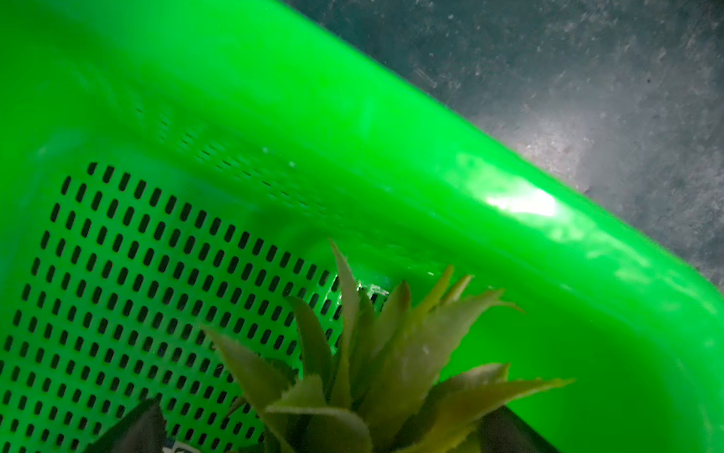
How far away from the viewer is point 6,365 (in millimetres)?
124

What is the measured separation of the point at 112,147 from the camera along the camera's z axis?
4.73 inches

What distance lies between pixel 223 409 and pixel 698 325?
6.70 inches

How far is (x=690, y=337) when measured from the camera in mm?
81

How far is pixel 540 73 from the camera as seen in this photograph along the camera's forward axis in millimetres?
161

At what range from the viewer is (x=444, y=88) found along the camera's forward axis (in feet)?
0.497

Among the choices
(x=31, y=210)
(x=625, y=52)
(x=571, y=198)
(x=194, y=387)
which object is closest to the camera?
(x=571, y=198)

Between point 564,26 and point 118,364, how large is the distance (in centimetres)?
24.8

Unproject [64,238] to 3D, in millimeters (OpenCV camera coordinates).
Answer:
(-126, 5, 122)

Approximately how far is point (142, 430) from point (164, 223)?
8.1 centimetres

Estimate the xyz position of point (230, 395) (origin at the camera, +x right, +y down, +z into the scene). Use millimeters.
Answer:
(-65, 77, 150)

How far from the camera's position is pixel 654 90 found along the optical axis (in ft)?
0.578

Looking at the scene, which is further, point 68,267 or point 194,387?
point 194,387

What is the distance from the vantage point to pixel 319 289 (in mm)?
150

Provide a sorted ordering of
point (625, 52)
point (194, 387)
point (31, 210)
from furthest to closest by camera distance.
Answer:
point (625, 52), point (194, 387), point (31, 210)

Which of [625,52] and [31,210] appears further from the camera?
[625,52]

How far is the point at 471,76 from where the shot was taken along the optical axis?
0.503 ft

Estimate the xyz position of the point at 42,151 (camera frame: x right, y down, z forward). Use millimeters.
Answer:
(-125, -27, 113)

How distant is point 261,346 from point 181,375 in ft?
0.131

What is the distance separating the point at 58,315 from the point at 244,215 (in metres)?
0.092

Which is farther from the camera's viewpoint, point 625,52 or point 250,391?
point 625,52

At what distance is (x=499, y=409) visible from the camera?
9.1cm

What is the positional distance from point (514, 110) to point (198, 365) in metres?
0.185
